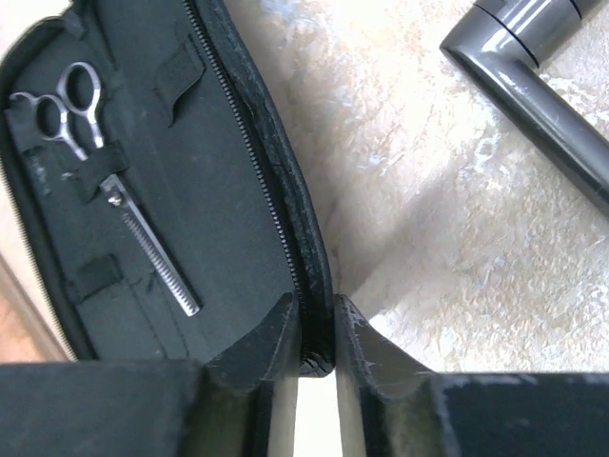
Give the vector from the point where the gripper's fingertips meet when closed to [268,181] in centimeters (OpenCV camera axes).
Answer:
(-1.8, -4.5, 0.2)

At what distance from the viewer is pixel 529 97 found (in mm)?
112

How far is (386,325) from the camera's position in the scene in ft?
0.555

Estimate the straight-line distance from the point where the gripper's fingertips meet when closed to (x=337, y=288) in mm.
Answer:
31

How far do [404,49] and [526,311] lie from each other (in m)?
0.105

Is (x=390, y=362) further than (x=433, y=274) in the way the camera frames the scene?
No

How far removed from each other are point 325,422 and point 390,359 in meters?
0.124

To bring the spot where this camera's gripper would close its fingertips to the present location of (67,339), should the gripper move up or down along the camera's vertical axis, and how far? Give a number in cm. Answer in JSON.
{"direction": "down", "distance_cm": 3.5}

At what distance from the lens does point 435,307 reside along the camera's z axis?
15.8 centimetres

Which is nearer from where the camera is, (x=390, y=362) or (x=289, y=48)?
(x=390, y=362)

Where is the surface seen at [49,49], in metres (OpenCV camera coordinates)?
(-0.134, -0.094, 0.223)

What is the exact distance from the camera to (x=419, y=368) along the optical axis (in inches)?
3.21

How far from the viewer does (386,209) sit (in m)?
0.162

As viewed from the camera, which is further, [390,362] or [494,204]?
[494,204]

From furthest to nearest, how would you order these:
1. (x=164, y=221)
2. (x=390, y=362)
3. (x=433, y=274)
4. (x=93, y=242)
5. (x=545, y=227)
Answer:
(x=93, y=242)
(x=164, y=221)
(x=433, y=274)
(x=545, y=227)
(x=390, y=362)

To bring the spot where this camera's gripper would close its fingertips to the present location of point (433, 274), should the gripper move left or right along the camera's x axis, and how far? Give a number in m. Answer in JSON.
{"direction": "right", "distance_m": 0.045}

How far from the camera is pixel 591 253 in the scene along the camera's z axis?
131 millimetres

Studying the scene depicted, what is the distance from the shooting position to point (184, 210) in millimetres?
200

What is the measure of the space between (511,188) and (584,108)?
0.033 metres

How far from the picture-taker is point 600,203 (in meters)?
0.110

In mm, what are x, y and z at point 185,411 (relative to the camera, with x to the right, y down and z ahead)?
(-10, 15, 35)

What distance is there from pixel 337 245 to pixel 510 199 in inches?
2.73

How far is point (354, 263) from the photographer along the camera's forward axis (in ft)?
0.565

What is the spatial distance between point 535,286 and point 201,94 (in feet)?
0.510

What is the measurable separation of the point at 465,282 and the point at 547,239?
32mm

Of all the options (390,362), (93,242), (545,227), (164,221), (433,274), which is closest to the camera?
(390,362)

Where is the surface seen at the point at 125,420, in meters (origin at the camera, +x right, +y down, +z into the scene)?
(-0.013, 0.014, 0.031)
